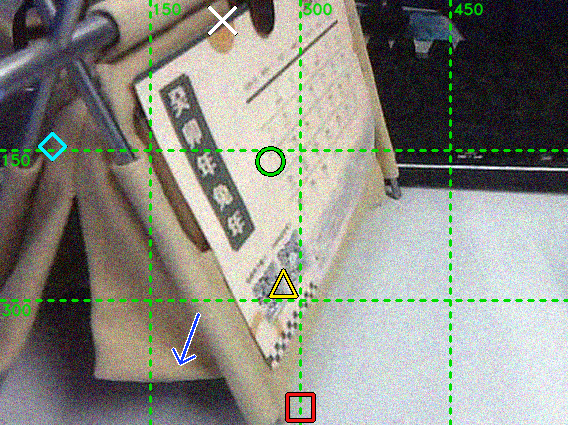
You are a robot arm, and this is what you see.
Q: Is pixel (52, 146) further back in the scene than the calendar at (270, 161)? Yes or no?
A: No
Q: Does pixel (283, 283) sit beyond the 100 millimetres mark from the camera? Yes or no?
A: Yes
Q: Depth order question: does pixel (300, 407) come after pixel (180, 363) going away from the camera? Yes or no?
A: Yes
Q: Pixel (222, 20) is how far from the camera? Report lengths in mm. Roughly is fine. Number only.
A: 228
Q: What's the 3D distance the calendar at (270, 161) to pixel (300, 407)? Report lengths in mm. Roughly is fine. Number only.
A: 100
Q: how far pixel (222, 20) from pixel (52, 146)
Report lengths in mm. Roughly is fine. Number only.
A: 75
